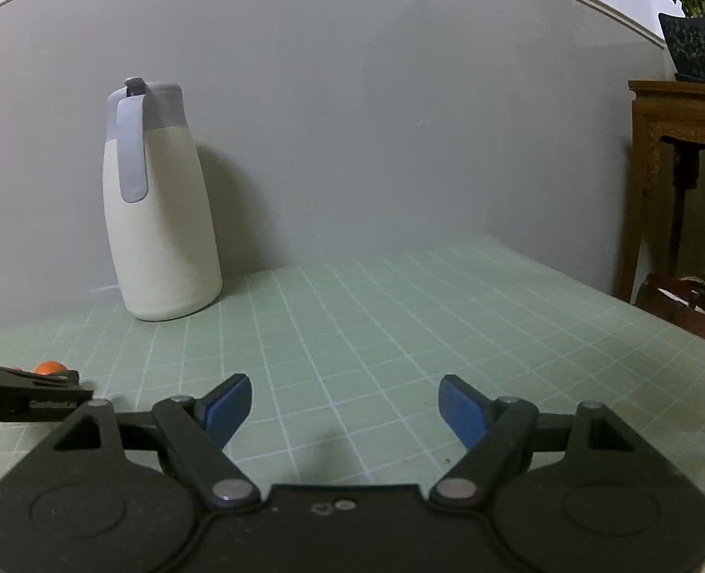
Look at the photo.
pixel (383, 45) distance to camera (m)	0.484
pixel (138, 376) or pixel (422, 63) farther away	pixel (422, 63)
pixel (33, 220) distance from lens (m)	0.405
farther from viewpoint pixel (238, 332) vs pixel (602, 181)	pixel (602, 181)
